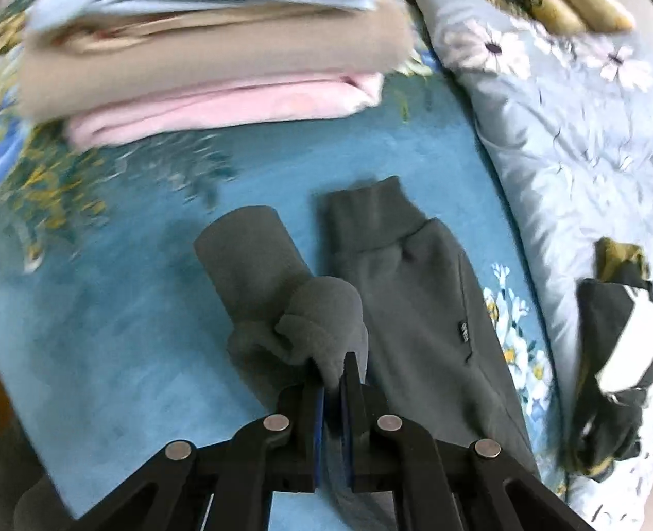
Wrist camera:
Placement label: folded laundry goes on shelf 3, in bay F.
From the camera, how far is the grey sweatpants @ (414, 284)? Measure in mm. It's roughly 253 mm from the lens.
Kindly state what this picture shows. The picture shows a black gripper reaching toward a dark grey garment on a blue floral bedspread, with other folded and crumpled fabrics nearby.
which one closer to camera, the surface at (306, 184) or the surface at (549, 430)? The surface at (306, 184).
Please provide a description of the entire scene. A dark grey garment with ribbed cuffs lies on a blue floral bedspread, with black gripper jaws reaching in from the bottom of the view. A stack of folded fabrics, including beige and pink pieces, rests at the upper left. On the right are a pale blue floral fabric and a crumpled item in black, white and olive yellow.
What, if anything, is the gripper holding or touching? The gripper appears to be touching the dark grey garment with its jaw tips.
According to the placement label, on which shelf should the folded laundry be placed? Shelf 3
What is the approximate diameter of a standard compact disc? About 12 centimetres
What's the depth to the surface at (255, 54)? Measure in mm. Around 179 mm.
